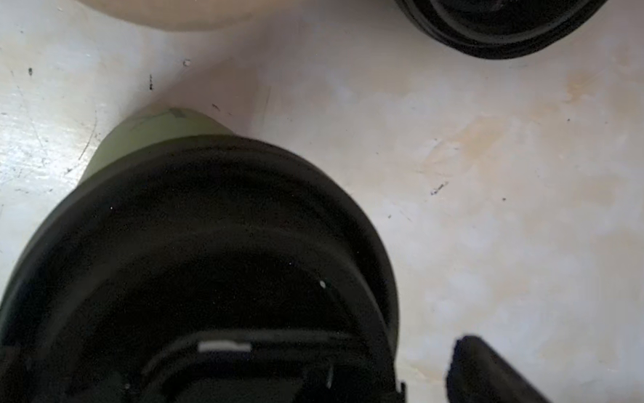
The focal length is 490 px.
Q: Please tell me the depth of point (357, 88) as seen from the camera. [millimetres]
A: 213 mm
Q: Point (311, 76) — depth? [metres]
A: 0.207 m
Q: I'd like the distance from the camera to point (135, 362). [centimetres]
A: 9.0 cm
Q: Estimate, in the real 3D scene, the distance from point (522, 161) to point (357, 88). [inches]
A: 3.3 in
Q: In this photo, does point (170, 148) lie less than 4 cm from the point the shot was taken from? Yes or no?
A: No
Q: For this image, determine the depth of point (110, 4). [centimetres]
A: 7.3 cm
